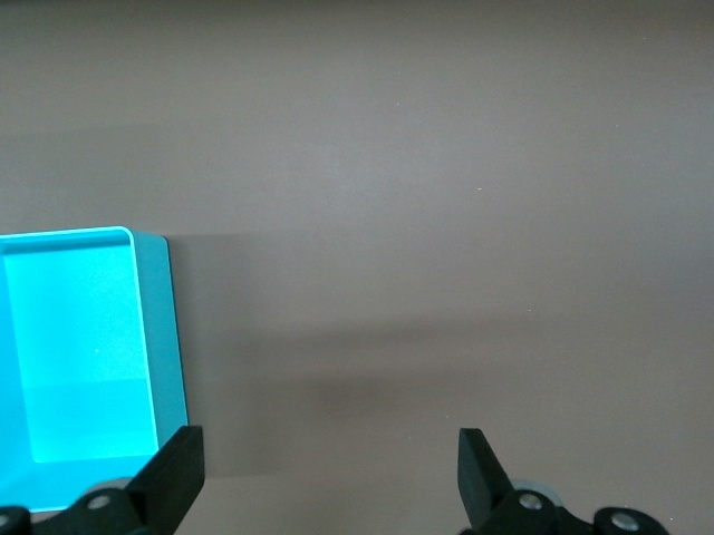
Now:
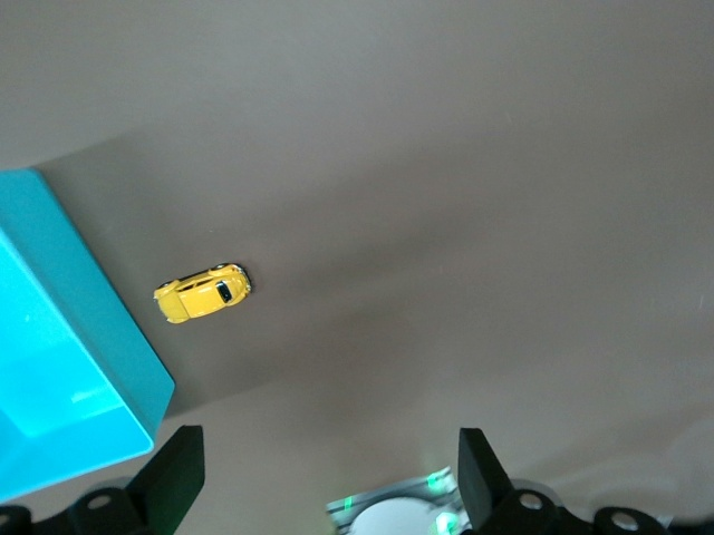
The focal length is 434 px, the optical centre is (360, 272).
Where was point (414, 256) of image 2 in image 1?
[433, 389]
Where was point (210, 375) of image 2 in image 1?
[224, 447]
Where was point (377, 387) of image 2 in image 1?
[369, 503]
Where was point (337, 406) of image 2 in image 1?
[327, 512]
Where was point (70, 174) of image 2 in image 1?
[187, 248]
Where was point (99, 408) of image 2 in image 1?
[113, 451]
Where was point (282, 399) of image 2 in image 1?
[280, 490]
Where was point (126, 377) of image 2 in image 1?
[165, 424]
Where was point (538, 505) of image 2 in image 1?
on the gripper
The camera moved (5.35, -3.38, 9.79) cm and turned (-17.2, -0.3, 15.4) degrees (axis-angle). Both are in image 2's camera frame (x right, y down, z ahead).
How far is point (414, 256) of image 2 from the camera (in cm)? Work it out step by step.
Same point in image 1: (433, 389)
Lens distortion: small
With the camera's turn undone = (433, 389) rotated by (17.2, 0.3, -15.4) degrees = (444, 234)
Shift in x = 444 - 414 = 30 px
Pixels from centre = 444 - 360 = 84 px
Depth = (focal length * move right - pixels from centre * move ahead) / shift = (434 * 5.35 - 84 * 9.79) / 30 = (2321.9 - 822.36) / 30 = 1499.54 / 30 = 50.0 cm
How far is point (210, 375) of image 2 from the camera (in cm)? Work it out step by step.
Same point in image 1: (224, 447)
Lens distortion: small
With the camera's turn undone = (224, 447) rotated by (17.2, 0.3, -15.4) degrees = (268, 336)
Shift in x = 268 - 210 = 58 px
Pixels from centre = 268 - 360 = -92 px
Depth = (focal length * move right - pixels from centre * move ahead) / shift = (434 * 5.35 - (-92) * 9.79) / 58 = (2321.9 - (-900.68)) / 58 = 3222.58 / 58 = 55.6 cm
